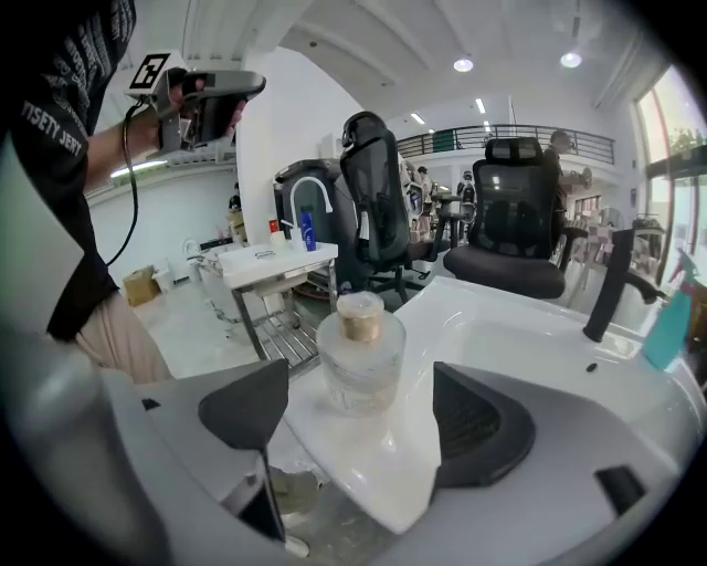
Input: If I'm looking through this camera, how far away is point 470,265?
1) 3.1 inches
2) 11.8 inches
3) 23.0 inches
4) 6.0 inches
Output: 3) 23.0 inches
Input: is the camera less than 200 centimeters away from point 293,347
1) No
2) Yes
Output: 2) Yes
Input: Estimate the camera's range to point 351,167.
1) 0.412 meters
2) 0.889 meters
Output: 2) 0.889 meters
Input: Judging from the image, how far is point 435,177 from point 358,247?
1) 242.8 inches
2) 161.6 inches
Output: 1) 242.8 inches
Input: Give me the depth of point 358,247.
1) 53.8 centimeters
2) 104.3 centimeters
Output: 2) 104.3 centimeters
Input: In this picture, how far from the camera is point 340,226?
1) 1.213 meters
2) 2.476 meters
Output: 1) 1.213 meters
